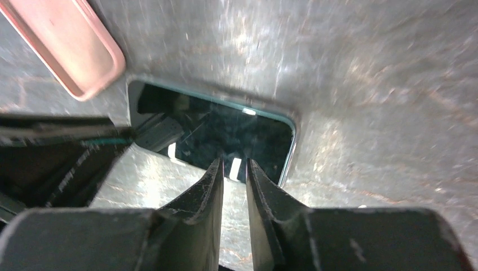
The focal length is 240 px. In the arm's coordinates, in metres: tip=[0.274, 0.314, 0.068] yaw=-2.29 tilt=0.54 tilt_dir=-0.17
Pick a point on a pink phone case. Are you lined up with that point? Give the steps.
Pink phone case: at (58, 25)
Going straight down, the gripper lands at: (256, 128)
Error right in the picture ≈ -0.175 m
Error up in the picture ≈ 0.079 m
Picture right, in the arm's axes = (cos(yaw), sin(yaw)) = (cos(-2.29), sin(-2.29)) = (-0.659, -0.752)
Picture up, in the arm's axes = (-sin(yaw), cos(yaw)) = (0.752, -0.659)
Move = error right × picture right + error up × picture up = -0.175 × (-0.659, -0.752) + 0.079 × (0.752, -0.659) = (0.175, 0.080) m
Goal = tip + move = (0.274, 0.314) + (0.175, 0.080) = (0.449, 0.394) m
Length of the move = √(0.175² + 0.080²) = 0.192 m
Lined up (within 0.02 m)? 0.192 ≥ 0.02, so no
